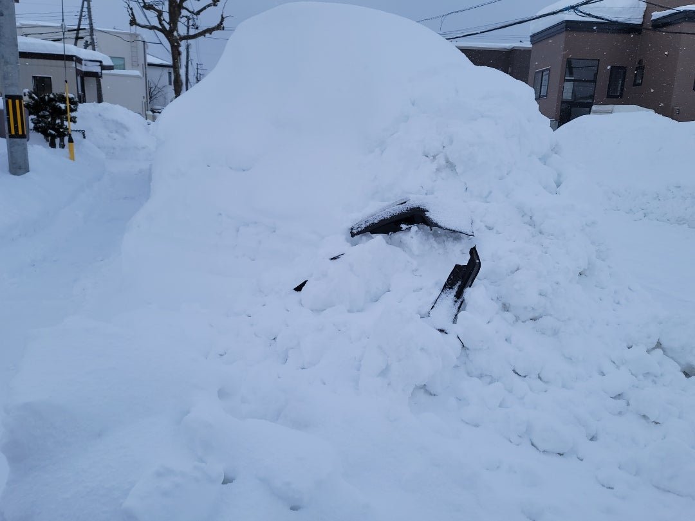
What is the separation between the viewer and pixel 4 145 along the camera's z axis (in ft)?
31.8

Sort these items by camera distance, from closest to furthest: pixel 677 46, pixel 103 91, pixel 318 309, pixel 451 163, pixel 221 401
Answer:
pixel 221 401, pixel 318 309, pixel 451 163, pixel 677 46, pixel 103 91

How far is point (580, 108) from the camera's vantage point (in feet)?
74.9

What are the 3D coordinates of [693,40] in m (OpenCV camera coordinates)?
(13.78, -8.78, 18.73)

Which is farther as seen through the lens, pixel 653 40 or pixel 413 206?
pixel 653 40

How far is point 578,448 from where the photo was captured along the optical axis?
287cm

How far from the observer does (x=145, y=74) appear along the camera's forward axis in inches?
1447

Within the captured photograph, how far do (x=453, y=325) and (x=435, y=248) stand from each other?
0.94 metres

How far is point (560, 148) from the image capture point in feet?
19.0

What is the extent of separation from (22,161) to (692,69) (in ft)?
76.4

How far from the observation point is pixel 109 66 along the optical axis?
27453mm

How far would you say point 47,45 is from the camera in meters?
21.8

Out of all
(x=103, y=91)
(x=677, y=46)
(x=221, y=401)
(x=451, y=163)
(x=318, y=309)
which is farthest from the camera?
(x=103, y=91)

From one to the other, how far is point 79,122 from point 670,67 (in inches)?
928

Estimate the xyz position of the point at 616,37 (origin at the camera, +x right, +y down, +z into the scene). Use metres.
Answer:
(12.35, -10.25, 21.62)

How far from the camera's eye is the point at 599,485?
2650 mm

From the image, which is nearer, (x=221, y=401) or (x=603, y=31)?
(x=221, y=401)

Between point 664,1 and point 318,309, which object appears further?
point 664,1

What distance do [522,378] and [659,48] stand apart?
23338 millimetres

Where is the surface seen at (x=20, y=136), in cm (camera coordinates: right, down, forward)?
(-578, -219, 831)

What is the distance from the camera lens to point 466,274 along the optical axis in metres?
3.73

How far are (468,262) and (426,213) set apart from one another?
0.60 metres

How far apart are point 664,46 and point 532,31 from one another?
6.36m
